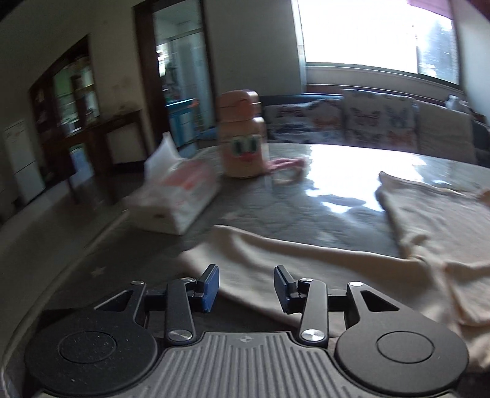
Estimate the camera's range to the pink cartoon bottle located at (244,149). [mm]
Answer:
approximately 364 millimeters
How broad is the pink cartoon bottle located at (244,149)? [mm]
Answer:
approximately 82 millimeters
